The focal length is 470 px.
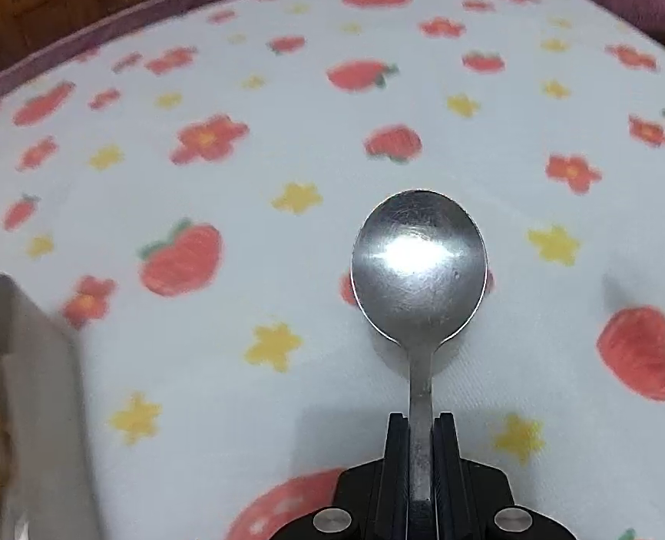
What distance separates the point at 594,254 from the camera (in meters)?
0.22

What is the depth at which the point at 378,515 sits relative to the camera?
0.08m

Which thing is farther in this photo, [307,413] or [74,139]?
[74,139]

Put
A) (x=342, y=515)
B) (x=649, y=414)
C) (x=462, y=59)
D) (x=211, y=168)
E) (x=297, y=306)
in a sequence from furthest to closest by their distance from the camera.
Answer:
(x=462, y=59) > (x=211, y=168) > (x=297, y=306) > (x=649, y=414) > (x=342, y=515)

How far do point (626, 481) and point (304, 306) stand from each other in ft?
0.53

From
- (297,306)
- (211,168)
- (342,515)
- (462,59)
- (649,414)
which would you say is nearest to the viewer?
(342,515)

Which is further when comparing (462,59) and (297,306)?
(462,59)

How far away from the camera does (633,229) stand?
0.23 m

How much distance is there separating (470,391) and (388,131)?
180 millimetres

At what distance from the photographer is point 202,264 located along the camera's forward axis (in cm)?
24.5

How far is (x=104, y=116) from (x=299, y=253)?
10.45 inches

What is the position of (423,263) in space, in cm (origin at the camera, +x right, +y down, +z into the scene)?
(2.7, -0.2, 13.7)

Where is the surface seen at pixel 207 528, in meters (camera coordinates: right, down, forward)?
(-0.054, 0.099, 0.163)

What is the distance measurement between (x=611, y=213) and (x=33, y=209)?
0.40 meters

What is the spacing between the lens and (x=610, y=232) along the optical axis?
0.23 m

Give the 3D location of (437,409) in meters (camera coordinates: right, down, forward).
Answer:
(0.041, 0.056, 0.181)

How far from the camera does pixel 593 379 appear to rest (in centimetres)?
17.7

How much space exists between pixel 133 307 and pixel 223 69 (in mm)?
246

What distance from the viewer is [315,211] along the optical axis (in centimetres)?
25.7

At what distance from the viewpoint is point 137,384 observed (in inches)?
8.13

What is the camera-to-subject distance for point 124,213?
0.28m

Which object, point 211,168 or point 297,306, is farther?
point 211,168

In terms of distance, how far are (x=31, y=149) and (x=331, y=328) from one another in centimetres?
35.6
